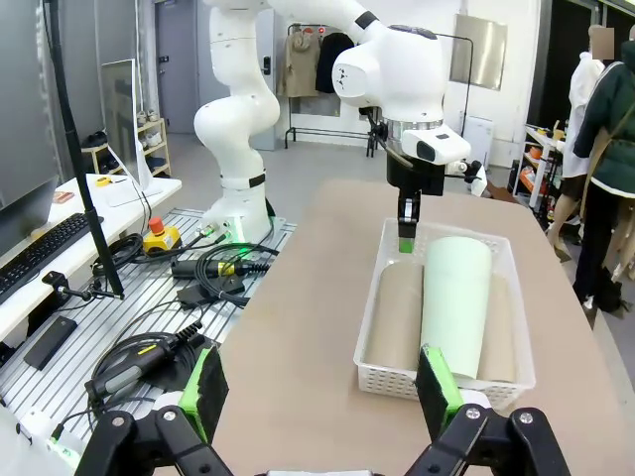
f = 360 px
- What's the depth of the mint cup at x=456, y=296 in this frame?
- About 37.1 cm.
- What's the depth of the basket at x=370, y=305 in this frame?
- About 45.2 cm.
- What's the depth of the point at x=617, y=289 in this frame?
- About 170.9 cm.
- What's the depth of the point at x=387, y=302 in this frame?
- About 43.3 cm.
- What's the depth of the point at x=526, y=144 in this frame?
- About 279.4 cm.
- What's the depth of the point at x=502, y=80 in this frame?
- About 318.9 cm.
